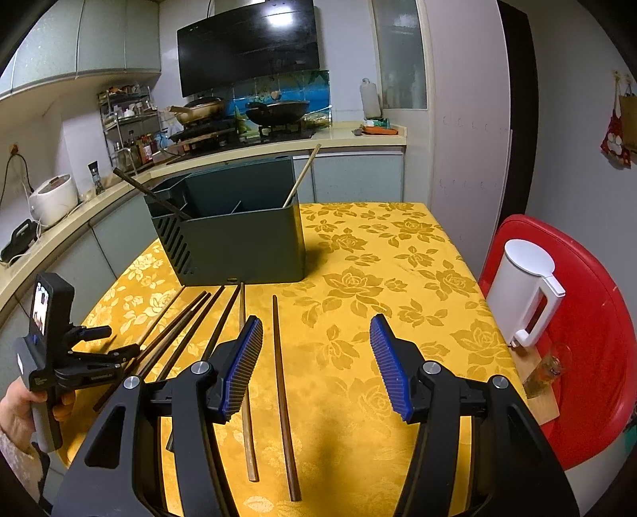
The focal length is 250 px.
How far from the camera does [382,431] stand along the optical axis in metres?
0.17

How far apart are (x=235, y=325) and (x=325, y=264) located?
163mm

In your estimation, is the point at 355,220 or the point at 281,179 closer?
the point at 281,179

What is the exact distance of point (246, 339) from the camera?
0.10m

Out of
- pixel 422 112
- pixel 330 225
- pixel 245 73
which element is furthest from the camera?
pixel 245 73

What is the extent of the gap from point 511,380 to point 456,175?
0.68 m

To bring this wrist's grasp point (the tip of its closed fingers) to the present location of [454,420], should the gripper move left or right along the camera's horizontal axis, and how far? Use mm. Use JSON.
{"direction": "right", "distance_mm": 39}

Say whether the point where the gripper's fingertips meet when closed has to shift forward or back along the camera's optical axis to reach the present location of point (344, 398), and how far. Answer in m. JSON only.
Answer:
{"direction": "forward", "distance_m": 0.070}

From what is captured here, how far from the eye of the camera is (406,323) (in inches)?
10.37

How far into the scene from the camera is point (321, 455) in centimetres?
15.5

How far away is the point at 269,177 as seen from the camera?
300 millimetres

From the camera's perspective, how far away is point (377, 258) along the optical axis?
0.37 m

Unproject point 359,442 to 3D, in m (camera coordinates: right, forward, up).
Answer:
(0.036, 0.161, -0.151)

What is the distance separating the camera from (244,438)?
0.17 meters

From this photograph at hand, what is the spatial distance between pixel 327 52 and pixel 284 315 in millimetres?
1487

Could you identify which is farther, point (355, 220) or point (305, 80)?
point (305, 80)

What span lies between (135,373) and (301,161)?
91.0cm

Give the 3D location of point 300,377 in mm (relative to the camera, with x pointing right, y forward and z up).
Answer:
(-16, 221, -114)

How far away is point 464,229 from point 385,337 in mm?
848

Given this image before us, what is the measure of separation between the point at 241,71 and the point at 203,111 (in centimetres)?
34.8

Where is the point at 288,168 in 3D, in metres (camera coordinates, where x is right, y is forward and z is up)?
(-0.036, 0.293, 0.118)

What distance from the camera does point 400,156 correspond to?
89.1 cm

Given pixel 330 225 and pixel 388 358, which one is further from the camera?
pixel 330 225

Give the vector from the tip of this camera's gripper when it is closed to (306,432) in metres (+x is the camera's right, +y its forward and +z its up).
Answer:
(-0.010, 0.044, -0.111)

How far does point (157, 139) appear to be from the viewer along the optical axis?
1.20m

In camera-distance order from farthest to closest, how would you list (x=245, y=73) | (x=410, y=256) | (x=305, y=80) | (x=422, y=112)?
(x=305, y=80) > (x=245, y=73) > (x=422, y=112) > (x=410, y=256)

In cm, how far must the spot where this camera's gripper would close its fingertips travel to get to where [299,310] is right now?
17.3
